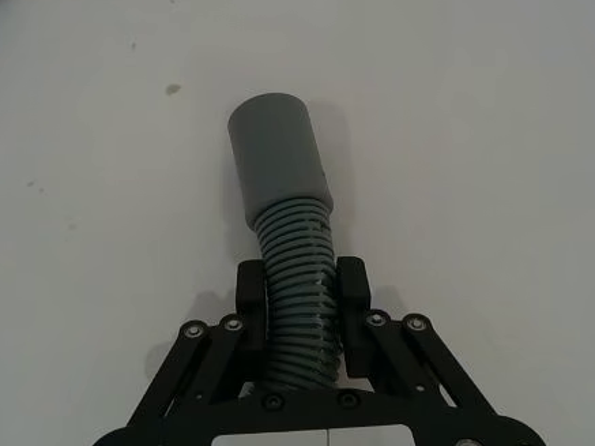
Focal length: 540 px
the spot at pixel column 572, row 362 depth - 0.175 m.
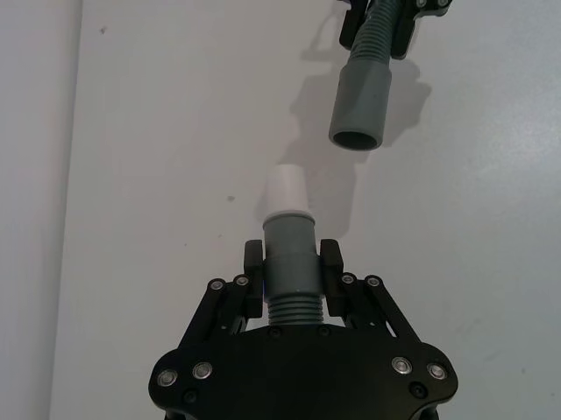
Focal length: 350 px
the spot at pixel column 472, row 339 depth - 0.160 m.
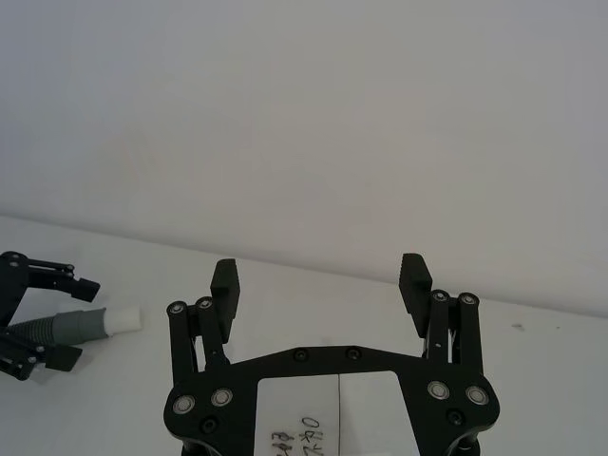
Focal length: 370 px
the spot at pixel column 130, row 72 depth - 0.338 m.
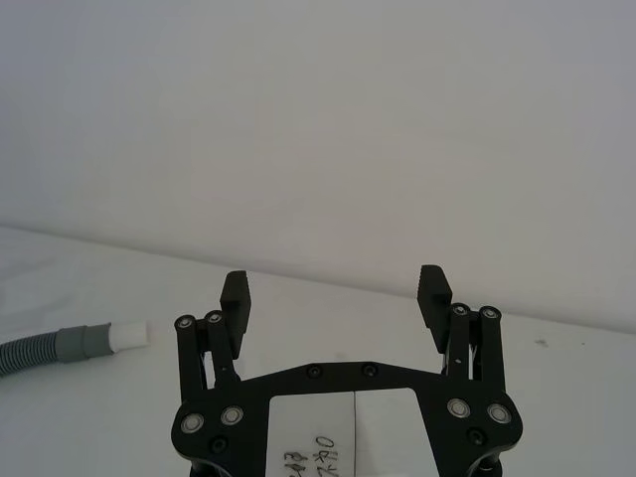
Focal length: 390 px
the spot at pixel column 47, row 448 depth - 0.230 m.
